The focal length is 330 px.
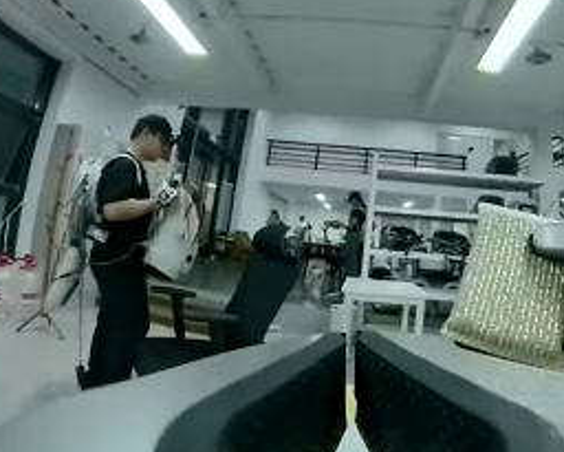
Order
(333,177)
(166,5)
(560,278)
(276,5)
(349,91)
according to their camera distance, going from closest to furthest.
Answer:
(560,278) → (166,5) → (276,5) → (349,91) → (333,177)

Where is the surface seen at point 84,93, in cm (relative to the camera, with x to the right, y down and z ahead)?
(-263.8, -160.0, 396.5)

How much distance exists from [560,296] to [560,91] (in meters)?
4.523

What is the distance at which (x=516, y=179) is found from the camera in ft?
9.893

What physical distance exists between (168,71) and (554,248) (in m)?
5.167

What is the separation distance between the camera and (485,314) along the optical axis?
23.3 centimetres

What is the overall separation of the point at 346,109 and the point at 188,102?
2.394m

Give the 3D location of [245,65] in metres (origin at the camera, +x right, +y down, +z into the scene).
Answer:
(-0.463, -1.781, 3.496)

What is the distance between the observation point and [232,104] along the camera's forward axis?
460.1cm

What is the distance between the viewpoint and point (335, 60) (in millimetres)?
3431

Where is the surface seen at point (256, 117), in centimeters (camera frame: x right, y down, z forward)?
(-57.1, -220.0, 668.4)

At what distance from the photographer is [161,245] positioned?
6.152 feet

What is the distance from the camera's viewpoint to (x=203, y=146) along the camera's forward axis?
22.855 feet

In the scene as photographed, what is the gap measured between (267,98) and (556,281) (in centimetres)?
460.2

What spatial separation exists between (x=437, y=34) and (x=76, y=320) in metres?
4.683

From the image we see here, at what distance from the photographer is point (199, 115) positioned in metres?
6.888

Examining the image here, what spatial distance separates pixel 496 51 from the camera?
2.041 m

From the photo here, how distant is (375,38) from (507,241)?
10.773 ft

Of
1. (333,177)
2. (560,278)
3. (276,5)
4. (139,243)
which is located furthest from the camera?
(333,177)

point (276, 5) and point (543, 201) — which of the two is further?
point (543, 201)

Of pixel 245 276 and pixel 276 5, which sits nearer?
pixel 245 276

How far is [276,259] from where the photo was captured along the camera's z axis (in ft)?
6.477
